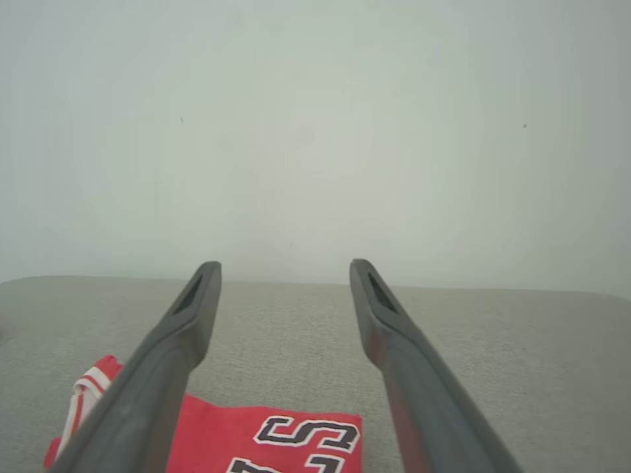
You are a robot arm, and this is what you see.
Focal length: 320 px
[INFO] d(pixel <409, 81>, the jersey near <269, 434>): 51.7 cm
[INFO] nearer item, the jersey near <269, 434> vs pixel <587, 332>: the jersey near <269, 434>
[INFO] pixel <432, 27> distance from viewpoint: 49.5 cm
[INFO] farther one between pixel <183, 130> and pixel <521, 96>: pixel <183, 130>
